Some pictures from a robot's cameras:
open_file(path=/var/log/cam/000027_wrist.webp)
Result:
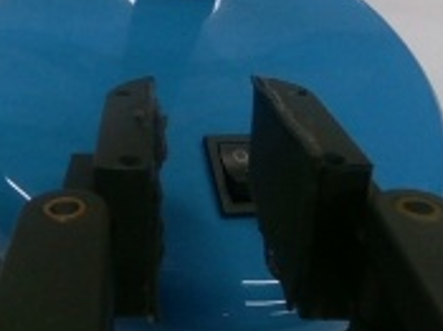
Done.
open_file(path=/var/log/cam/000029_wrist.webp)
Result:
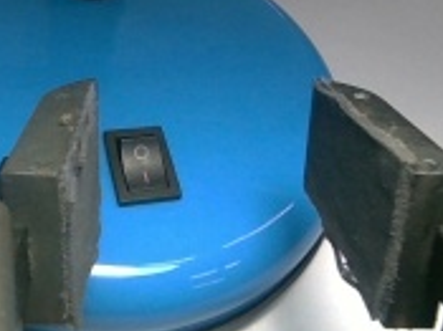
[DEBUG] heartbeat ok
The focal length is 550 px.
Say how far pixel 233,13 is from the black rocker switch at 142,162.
6.7 centimeters
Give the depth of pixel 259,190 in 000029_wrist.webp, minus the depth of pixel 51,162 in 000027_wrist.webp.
2.0 centimeters
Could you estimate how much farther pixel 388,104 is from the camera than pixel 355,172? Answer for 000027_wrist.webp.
7.6 centimeters
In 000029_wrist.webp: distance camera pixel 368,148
8.5 centimeters
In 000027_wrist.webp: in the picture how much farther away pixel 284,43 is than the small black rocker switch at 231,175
3.3 centimeters
